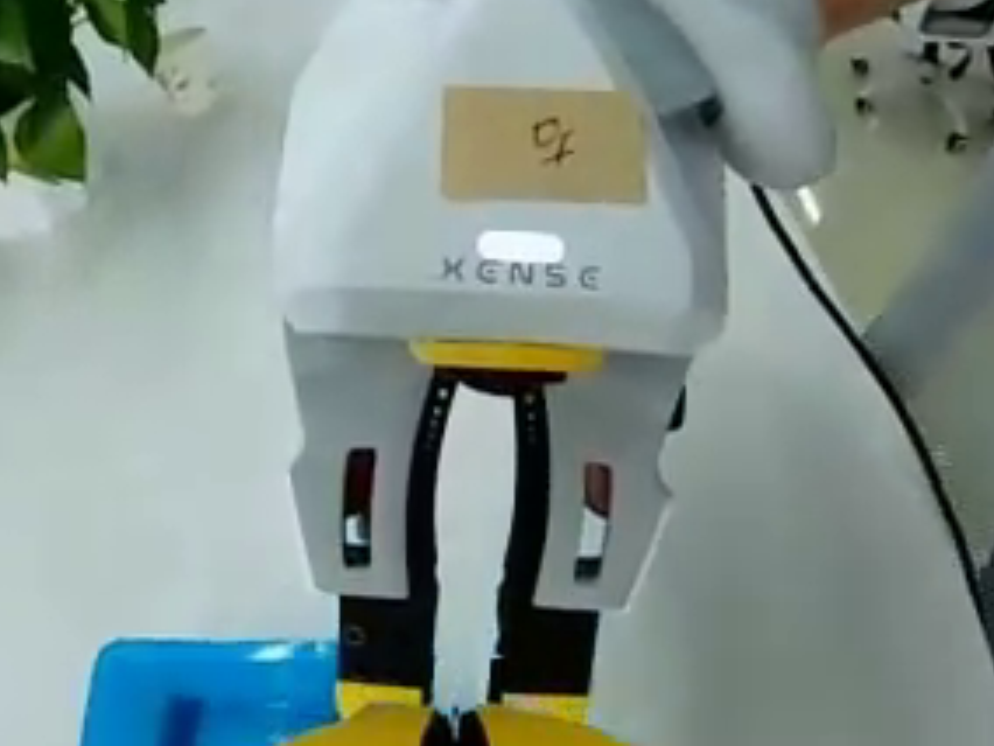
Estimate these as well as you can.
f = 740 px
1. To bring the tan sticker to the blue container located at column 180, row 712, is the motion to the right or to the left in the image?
Left
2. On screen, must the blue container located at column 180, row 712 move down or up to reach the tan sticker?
Up
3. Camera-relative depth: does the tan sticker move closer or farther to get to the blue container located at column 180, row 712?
Farther
